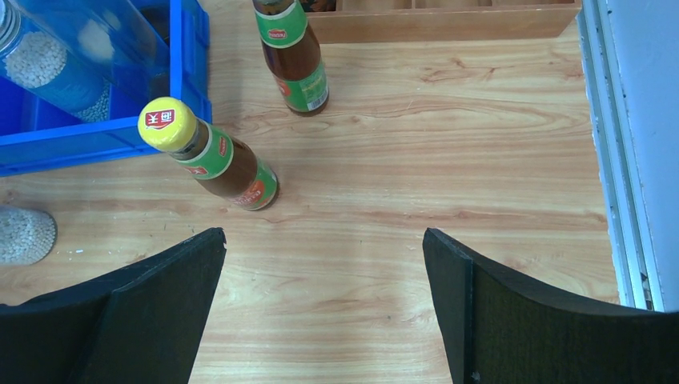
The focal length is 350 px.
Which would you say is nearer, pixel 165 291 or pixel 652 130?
pixel 165 291

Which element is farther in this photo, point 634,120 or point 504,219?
point 634,120

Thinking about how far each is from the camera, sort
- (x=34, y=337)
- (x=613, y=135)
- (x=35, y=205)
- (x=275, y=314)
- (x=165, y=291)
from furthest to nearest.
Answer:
1. (x=35, y=205)
2. (x=613, y=135)
3. (x=275, y=314)
4. (x=165, y=291)
5. (x=34, y=337)

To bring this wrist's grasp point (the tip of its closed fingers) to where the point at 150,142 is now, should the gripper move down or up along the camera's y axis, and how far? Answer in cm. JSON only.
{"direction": "up", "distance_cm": 4.9}

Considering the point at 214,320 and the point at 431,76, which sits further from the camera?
the point at 431,76

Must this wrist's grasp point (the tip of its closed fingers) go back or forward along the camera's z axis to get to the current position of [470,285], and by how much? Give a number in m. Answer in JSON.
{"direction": "back", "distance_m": 0.052}

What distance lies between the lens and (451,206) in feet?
1.209

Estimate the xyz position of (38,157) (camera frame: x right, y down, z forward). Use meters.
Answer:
(-0.338, -0.037, 0.386)

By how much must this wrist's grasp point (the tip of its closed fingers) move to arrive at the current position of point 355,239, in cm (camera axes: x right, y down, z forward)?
(2.6, 3.4, 22.1)

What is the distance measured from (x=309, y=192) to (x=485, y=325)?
0.308 meters

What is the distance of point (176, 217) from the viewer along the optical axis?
15.50 inches

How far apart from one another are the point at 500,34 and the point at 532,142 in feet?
0.438

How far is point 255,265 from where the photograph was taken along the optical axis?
0.373m

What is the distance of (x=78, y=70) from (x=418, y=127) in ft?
1.196

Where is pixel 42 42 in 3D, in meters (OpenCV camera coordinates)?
(-0.270, -0.136, 0.314)

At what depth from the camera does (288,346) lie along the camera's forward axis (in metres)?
0.352

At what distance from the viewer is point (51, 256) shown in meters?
0.397

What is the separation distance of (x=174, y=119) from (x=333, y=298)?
0.237 m

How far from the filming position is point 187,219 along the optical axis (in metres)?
0.392

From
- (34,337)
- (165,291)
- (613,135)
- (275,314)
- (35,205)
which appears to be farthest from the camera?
(35,205)

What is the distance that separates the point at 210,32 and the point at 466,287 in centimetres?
46.5

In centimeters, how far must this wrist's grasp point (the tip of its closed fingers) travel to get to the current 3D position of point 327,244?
22.6

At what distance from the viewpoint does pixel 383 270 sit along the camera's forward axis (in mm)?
360

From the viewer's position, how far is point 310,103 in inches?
14.72

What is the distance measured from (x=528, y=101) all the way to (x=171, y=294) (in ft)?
1.352

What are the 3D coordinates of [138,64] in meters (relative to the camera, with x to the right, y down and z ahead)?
(-0.207, -0.131, 0.356)

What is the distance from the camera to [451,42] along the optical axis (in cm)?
41.2
